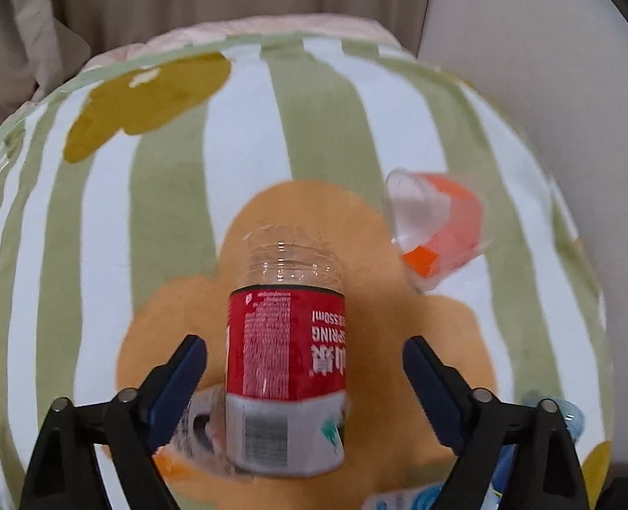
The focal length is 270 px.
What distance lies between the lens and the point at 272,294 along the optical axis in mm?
120

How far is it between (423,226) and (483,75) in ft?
1.79

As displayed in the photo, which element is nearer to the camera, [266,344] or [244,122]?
[266,344]

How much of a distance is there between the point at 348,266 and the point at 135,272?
0.509ft

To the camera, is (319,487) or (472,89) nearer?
(319,487)

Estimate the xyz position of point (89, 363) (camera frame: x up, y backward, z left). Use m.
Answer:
(-0.083, -0.140, 0.173)

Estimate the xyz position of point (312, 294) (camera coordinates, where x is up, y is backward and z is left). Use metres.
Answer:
(-0.018, -0.122, 0.000)

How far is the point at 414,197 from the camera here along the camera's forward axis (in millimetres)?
177

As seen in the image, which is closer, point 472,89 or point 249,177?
point 249,177

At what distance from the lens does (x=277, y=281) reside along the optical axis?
12.3 centimetres

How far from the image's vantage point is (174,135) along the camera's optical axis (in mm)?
200

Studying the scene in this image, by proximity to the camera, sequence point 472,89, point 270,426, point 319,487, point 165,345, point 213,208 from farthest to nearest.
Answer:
point 472,89 → point 213,208 → point 165,345 → point 319,487 → point 270,426

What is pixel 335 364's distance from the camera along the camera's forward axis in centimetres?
11.6

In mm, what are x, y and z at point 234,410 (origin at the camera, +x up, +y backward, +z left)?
(-71, -105, 36)

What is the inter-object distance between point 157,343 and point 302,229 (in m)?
0.13

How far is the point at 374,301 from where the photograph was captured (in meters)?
0.17

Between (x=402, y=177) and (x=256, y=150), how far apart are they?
0.362ft

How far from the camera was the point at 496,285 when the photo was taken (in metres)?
0.18

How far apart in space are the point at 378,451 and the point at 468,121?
280mm

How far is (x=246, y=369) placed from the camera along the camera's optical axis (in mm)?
109

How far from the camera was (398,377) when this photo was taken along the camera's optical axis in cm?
14.9

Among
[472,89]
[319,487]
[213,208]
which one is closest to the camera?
[319,487]

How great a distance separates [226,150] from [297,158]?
5.7cm
